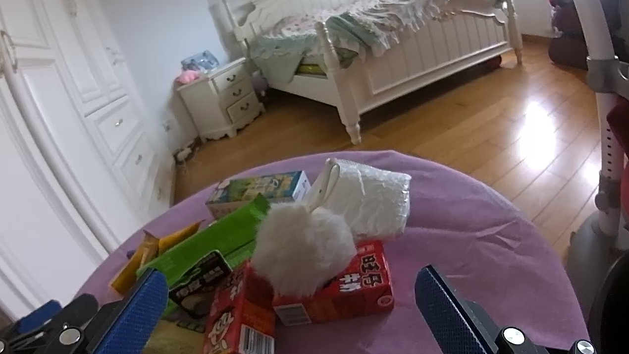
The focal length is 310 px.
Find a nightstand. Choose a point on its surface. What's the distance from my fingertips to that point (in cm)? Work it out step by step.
Where the fingertips would meet: pixel (288, 272), depth ≈ 12.9 cm
Nightstand: pixel (220, 102), depth ≈ 260.7 cm
Forward = object depth - fingertip depth = 260.7 - 12.9 = 247.8 cm
Right of the fingertips ≈ -58.0 cm
Down from the fingertips ≈ -79.1 cm
Total distance = √(forward² + right² + down²) = √(247.8² + (-58.0)² + (-79.1)²) = 266.5 cm
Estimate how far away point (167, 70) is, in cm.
262.4
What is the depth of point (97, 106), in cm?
118.1
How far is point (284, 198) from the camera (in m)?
0.32
